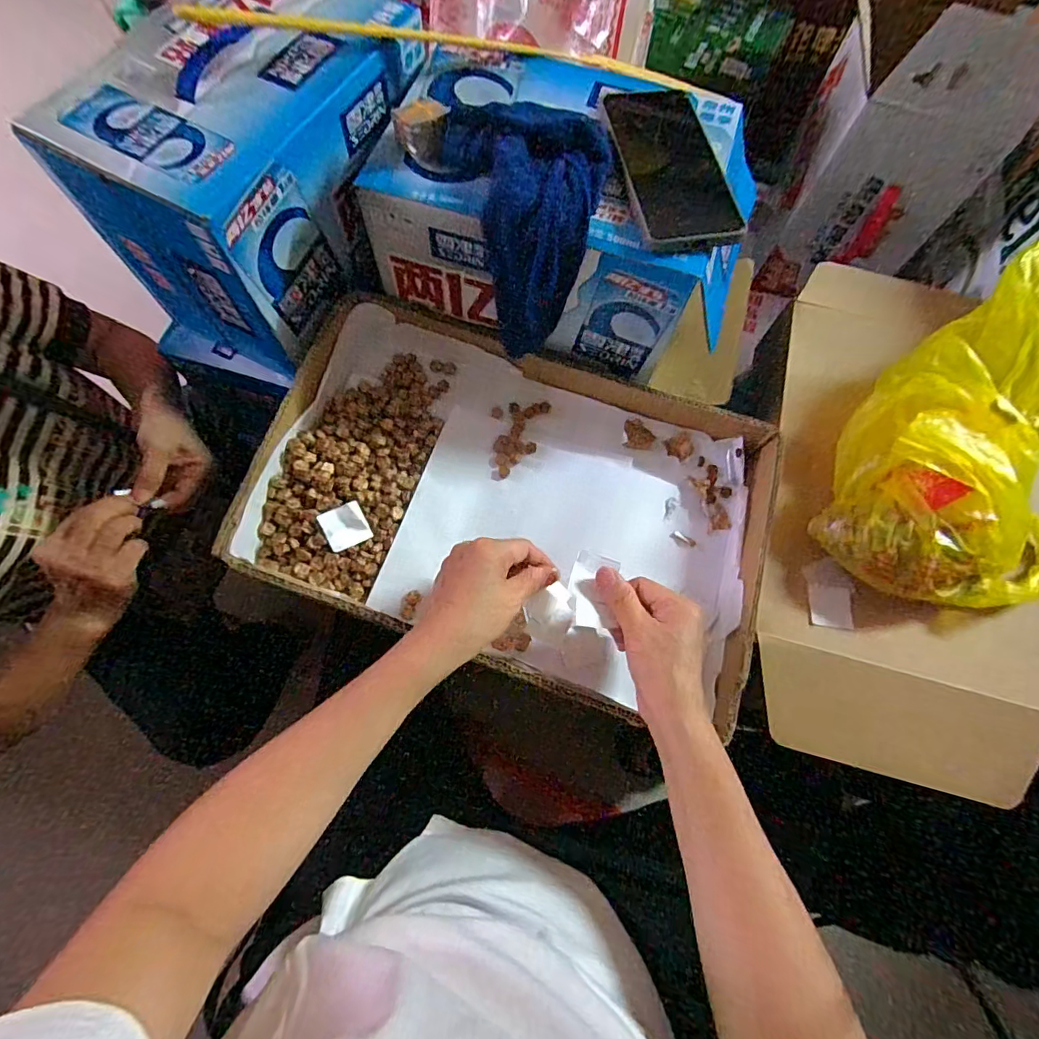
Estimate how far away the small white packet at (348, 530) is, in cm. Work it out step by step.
Opposite edges: (324, 536), (365, 517)
True size across the view: about 3.9 cm
Apparent size = sqrt((365 - 324)^2 + (536 - 517)^2) = 45 px
Focal length: about 510 px
Depth = focal length * true size / apparent size = 510 * 3.9 / 45 = 44.2 cm
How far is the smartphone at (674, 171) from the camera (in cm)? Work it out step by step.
Opposite edges: (636, 93), (703, 250)
True size across the view: about 13.3 cm
Apparent size = sqrt((703 - 636)^2 + (250 - 93)^2) = 171 px
Depth = focal length * true size / apparent size = 510 * 13.3 / 171 = 39.7 cm
